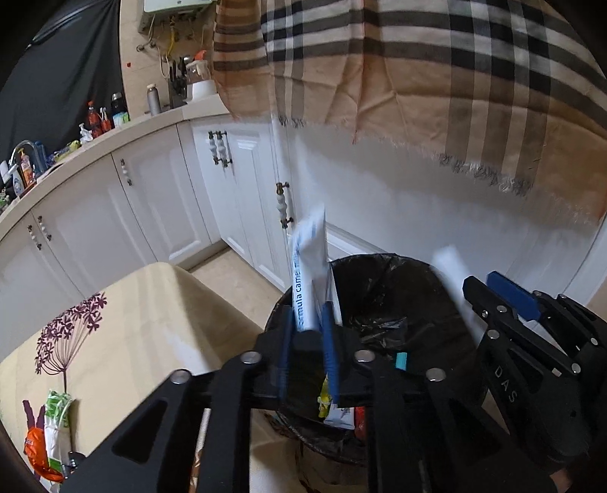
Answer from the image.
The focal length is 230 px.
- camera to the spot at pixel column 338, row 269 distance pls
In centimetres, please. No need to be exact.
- About 32 cm from the camera.
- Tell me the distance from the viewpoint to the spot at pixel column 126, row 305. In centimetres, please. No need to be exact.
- Depth: 19 cm.
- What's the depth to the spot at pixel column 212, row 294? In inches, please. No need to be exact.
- Around 12 in.
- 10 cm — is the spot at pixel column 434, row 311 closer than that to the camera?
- nope
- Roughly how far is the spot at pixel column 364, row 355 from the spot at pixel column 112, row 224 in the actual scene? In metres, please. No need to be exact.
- Around 1.05 m, point to point.
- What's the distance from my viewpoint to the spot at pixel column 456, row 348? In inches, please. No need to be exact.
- That's 9 in.
